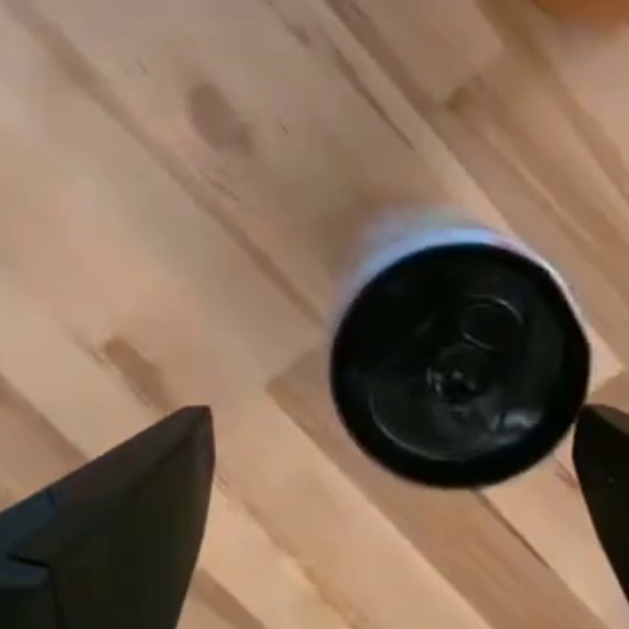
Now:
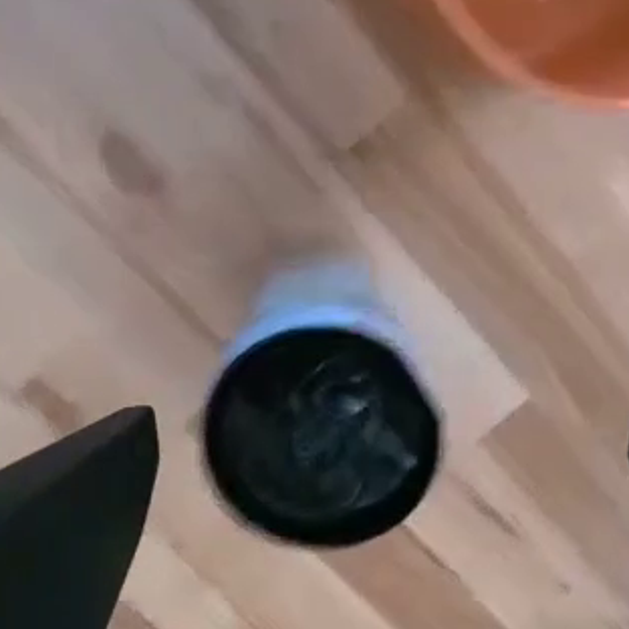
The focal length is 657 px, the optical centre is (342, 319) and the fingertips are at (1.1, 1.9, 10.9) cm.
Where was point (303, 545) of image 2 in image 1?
[425, 487]
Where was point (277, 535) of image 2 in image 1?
[400, 475]
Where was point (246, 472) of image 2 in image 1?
[373, 408]
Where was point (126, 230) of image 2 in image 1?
[210, 183]
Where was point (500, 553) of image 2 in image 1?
[584, 529]
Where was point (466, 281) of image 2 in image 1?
[560, 241]
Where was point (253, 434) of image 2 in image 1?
[381, 367]
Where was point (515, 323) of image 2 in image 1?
[611, 288]
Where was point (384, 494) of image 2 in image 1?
[518, 437]
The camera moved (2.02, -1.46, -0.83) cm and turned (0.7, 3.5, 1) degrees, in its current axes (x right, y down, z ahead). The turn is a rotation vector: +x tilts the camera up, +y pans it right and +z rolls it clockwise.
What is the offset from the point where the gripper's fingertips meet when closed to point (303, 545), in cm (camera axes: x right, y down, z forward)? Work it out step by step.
Match in image 1: (425, 487)
Lens distortion: small
Without the rotation = (425, 487) rotated by (-0.7, -3.5, -1) degrees = (388, 493)
Disparity in x = 388 - 303 = 85 px
Pixels from centre = 388 - 342 = 46 px
Depth = (focal length * move right - pixels from centre * move ahead) / disparity = (657 * 2.02 - 46 * (-0.83)) / 85 = (1327.14 - (-38.18)) / 85 = 1365.32 / 85 = 16.1 cm
Right of the camera = (x - centre x) * depth / focal length = (303 - 342) * 16.1 / 657 = -1.0 cm
Down from the camera = (y - centre y) * depth / focal length = (545 - 319) * 16.1 / 657 = 5.5 cm
Offset = (right, down, depth) - fingertips = (-1.0, 5.5, 16.1) - (1.1, 1.9, 10.9) = (-2.1, 3.6, 5.2) cm
Is that point where the fingertips would close? no
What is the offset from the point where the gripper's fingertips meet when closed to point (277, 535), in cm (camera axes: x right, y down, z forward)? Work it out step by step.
Match in image 1: (400, 475)
Lens distortion: small
Without the rotation = (400, 475) rotated by (-0.7, -3.5, -1) degrees = (363, 482)
Disparity in x = 363 - 277 = 86 px
Pixels from centre = 363 - 342 = 21 px
Depth = (focal length * move right - pixels from centre * move ahead) / disparity = (657 * 2.02 - 21 * (-0.83)) / 86 = (1327.14 - (-17.43)) / 86 = 1344.57 / 86 = 15.6 cm
Right of the camera = (x - centre x) * depth / focal length = (277 - 342) * 15.6 / 657 = -1.5 cm
Down from the camera = (y - centre y) * depth / focal length = (535 - 319) * 15.6 / 657 = 5.1 cm
Offset = (right, down, depth) - fingertips = (-1.5, 5.1, 15.6) - (1.1, 1.9, 10.9) = (-2.6, 3.2, 4.7) cm
Is that point where the fingertips would close? no
